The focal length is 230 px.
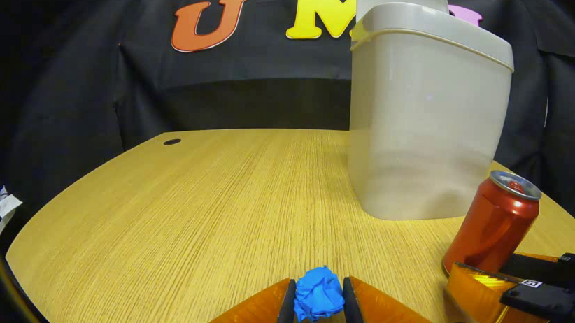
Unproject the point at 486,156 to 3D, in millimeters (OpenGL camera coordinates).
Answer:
(232, 18, -187)

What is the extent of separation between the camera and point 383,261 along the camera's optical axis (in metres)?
0.168

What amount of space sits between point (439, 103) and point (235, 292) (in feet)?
0.869

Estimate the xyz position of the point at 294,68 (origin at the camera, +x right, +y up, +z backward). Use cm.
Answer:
(1.2, 32.6, -63.1)

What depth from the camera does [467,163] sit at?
193 mm

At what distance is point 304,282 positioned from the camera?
12.2cm

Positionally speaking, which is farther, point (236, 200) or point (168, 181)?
point (168, 181)

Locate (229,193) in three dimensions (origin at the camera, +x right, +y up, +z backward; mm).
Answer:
(-79, -47, -292)

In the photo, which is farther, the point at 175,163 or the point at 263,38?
the point at 263,38

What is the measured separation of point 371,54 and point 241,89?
528mm

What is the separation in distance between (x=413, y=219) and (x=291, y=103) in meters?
0.540

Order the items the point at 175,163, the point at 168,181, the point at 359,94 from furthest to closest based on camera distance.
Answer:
the point at 175,163 > the point at 168,181 > the point at 359,94

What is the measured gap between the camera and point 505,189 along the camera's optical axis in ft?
0.316

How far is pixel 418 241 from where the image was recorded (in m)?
0.188

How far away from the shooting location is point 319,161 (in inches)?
15.71

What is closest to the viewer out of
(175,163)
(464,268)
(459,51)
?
(464,268)

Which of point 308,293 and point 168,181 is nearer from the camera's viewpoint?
point 308,293

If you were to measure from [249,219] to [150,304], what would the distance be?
0.148m

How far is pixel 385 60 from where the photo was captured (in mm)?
180

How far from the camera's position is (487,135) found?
0.177 meters

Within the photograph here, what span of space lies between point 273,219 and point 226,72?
602mm

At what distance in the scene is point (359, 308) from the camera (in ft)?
0.284

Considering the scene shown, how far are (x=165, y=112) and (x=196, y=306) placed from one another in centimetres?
75.0
